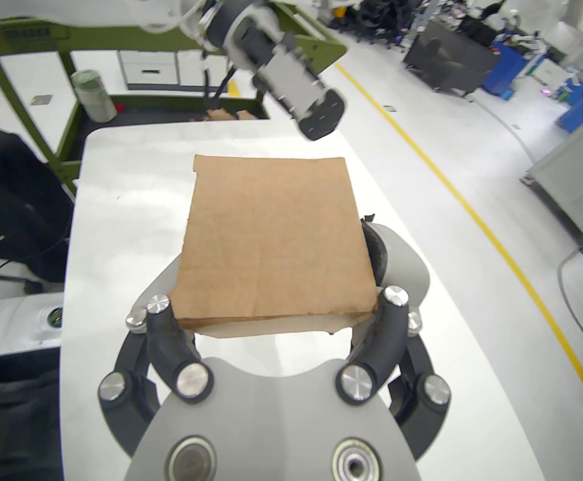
Judging by eye, the point at (x=266, y=363) is 290mm from the camera.
The estimated depth of the point at (x=496, y=362) from the camera is 1007mm.
From where the picture was taken, the point at (x=396, y=80) is about 2917mm away.
The distance from the camera to the point at (x=442, y=452) comes out to 261mm.
The camera is separated from the point at (x=339, y=260) by 86mm.
The distance from the camera to the point at (x=94, y=125) exceeds that to the point at (x=102, y=466) by 455mm.
